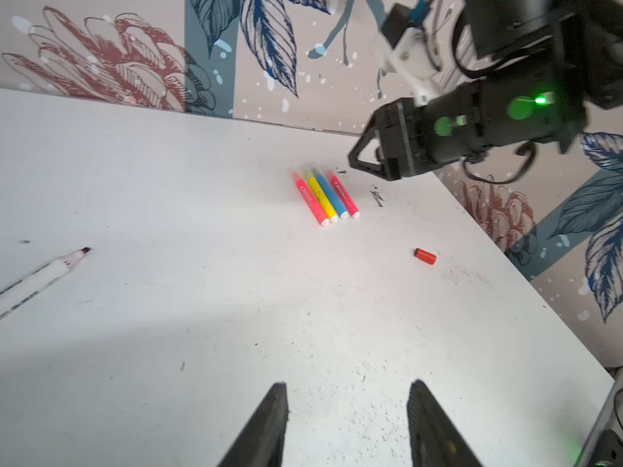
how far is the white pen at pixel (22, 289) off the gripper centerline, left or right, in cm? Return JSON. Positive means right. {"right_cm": -27.2}
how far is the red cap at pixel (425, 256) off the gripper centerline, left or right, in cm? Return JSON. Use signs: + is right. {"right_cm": 14.9}
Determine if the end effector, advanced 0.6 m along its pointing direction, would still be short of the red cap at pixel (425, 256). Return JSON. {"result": false}
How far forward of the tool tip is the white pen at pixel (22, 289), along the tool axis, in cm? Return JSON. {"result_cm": 13.0}
